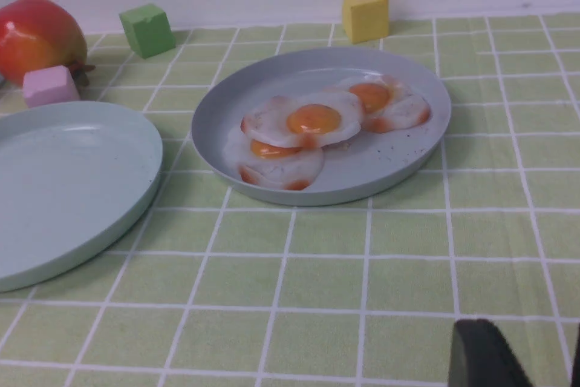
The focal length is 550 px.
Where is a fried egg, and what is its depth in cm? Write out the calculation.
Location: (309, 122)
Edge pixels: (240, 128), (364, 114)
Size in pixels = √((364 − 240)² + (128 − 114)²) = 125 px
Actual size ≈ 8.7 cm
Distance from the camera = focal length × actual size ÷ size in pixels = 550 × 8.7 ÷ 125 = 38.3 cm
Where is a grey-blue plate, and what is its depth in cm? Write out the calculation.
Location: (366, 167)
Edge pixels: (195, 148), (450, 105)
Size in pixels = √((450 − 195)² + (148 − 105)²) = 259 px
Actual size ≈ 18.3 cm
Distance from the camera = focal length × actual size ÷ size in pixels = 550 × 18.3 ÷ 259 = 38.9 cm
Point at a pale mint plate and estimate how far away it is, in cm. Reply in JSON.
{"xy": [38, 186], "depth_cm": 39.0}
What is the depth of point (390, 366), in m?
0.262
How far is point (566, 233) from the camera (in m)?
0.313
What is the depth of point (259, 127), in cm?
38.1
